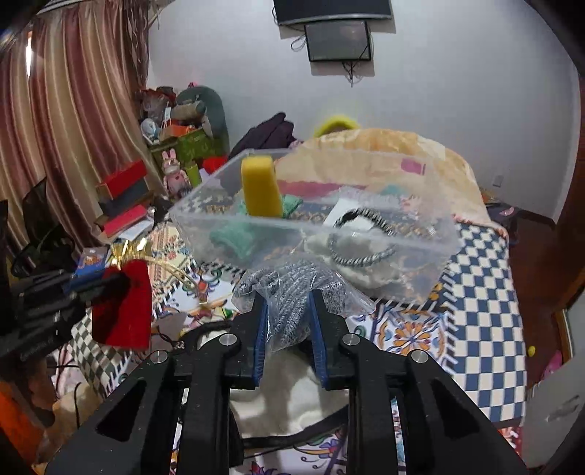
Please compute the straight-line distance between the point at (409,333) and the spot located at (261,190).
18.8 cm

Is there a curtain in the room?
Yes, on the left.

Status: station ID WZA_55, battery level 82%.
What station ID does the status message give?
The station ID is WZA_55.

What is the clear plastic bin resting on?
The clear bin is on a table covered with a patterned cloth.

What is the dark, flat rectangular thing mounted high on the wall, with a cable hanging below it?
It looks like a screen or monitor.

